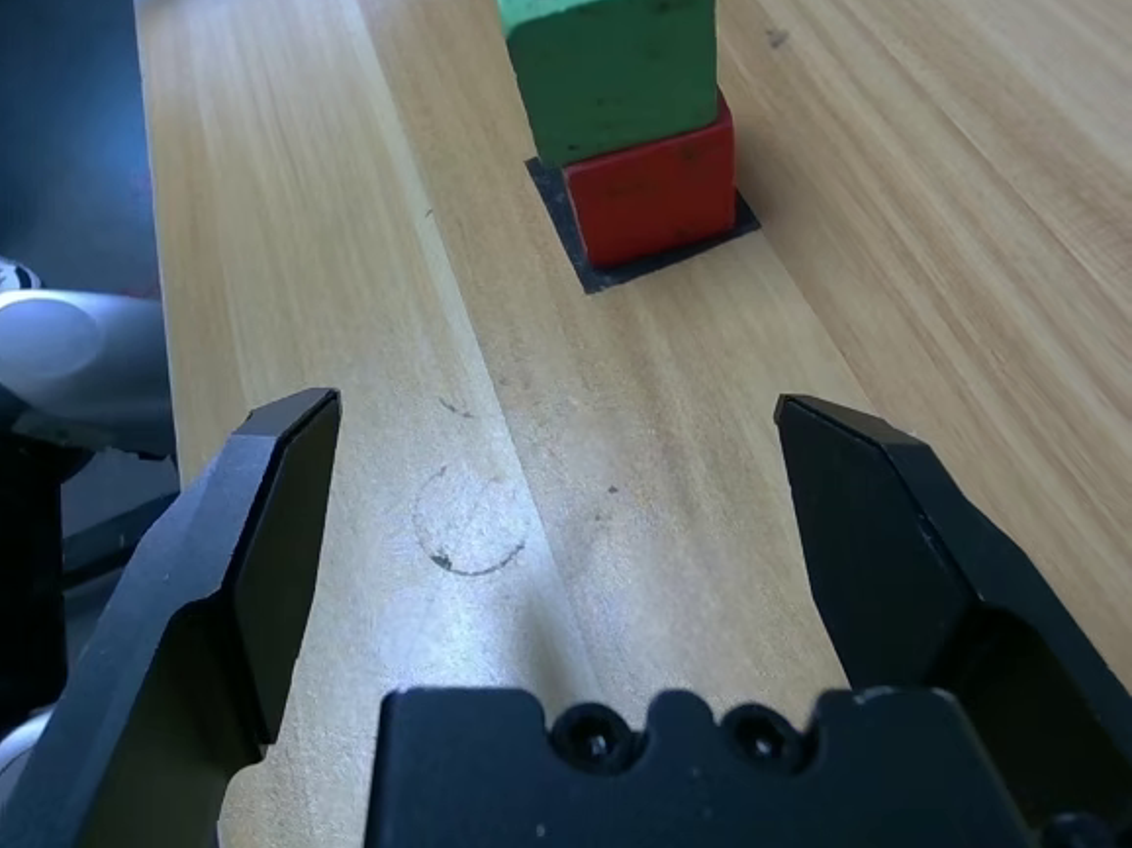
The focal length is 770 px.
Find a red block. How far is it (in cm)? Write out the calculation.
Position in the image: (655, 196)
Opposite edges: (577, 213), (733, 161)
Apparent size = √((733 - 577)² + (213 - 161)²) = 164 px
Physical size ≈ 3.7 cm
Distance = focal length × physical size / apparent size = 770 × 3.7 / 164 = 17.4 cm
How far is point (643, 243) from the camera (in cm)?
19.6
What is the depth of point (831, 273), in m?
0.186
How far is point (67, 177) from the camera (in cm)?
154.8
